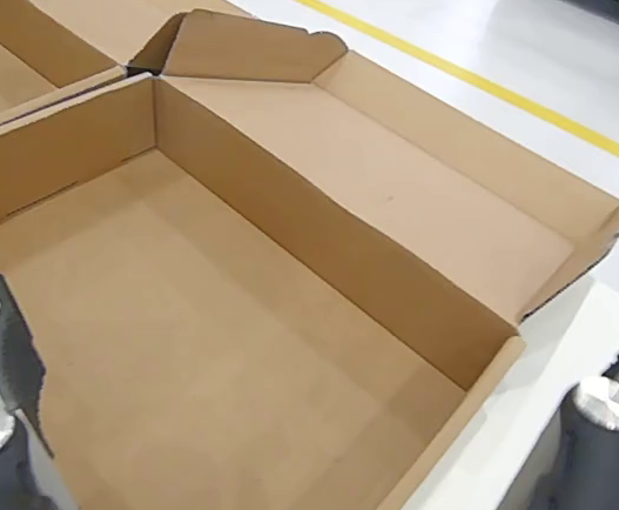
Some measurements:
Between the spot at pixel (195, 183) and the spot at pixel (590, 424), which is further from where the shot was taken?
the spot at pixel (195, 183)
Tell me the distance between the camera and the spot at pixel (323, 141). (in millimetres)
454 millimeters
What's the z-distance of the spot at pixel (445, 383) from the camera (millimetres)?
367 millimeters
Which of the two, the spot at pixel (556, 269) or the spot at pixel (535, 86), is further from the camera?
the spot at pixel (535, 86)
